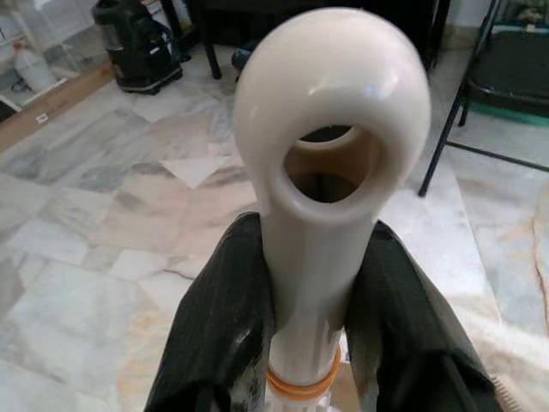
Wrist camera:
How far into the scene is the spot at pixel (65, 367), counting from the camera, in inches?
Close to 34.2 in.
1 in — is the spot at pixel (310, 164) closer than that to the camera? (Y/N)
N
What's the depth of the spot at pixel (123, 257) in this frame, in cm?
Depth: 105.0 cm.
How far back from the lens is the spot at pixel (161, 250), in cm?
Roughly 104.8 cm from the viewpoint.
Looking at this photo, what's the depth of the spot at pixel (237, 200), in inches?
About 44.6 in.
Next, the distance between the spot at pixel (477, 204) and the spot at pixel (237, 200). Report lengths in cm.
Estimated: 71.8 cm.
